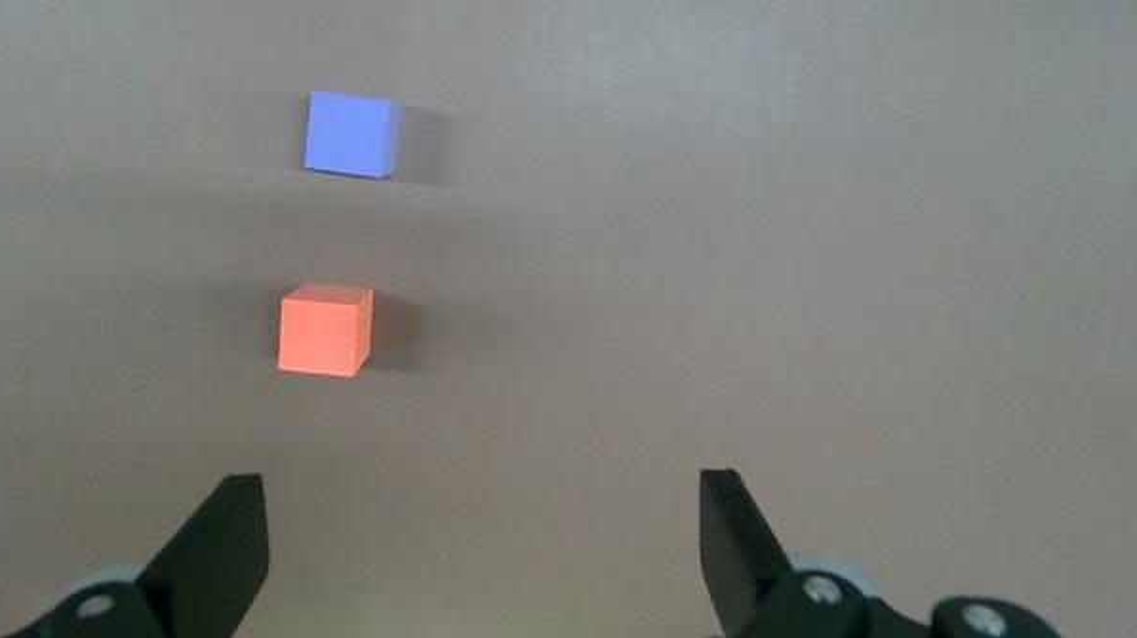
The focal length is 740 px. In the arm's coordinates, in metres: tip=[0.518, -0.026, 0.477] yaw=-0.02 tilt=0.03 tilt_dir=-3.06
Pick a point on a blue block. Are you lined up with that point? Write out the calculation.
Blue block: at (351, 128)
Where the gripper would land: (528, 219)
Error right in the image ≈ -0.136 m
Error up in the image ≈ 0.080 m
Image right, in the arm's axes = (cos(yaw), sin(yaw)) = (cos(-0.02), sin(-0.02)) = (1.000, -0.020)
Image up, in the arm's axes = (-sin(yaw), cos(yaw)) = (0.020, 1.000)
Move = error right × image right + error up × image up = -0.136 × (1.000, -0.020) + 0.080 × (0.020, 1.000) = (-0.134, 0.083) m
New position = tip + move = (0.518, -0.026) + (-0.134, 0.083) = (0.384, 0.057) m
Length of the move = √((-0.134)² + 0.083²) = 0.158 m
Lined up (within 0.02 m)? 0.158 ≥ 0.02, so no
